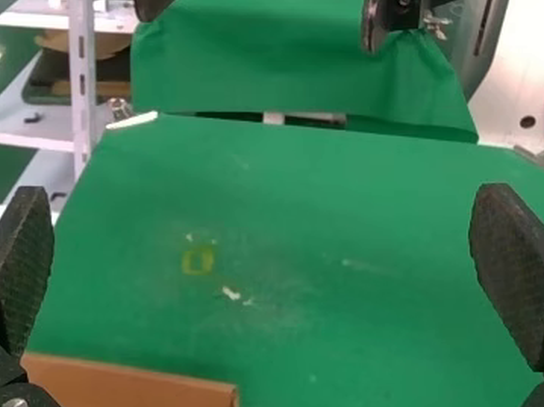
the point at (x=206, y=29) distance to camera: 1.379 m
nearest to cam (the point at (x=302, y=267)|the point at (x=303, y=174)): The point at (x=302, y=267)
the point at (x=303, y=174) / the point at (x=331, y=401) distance: 0.352 m
camera depth of the point at (x=256, y=18): 1.368 m
depth of the point at (x=397, y=183): 0.891 m
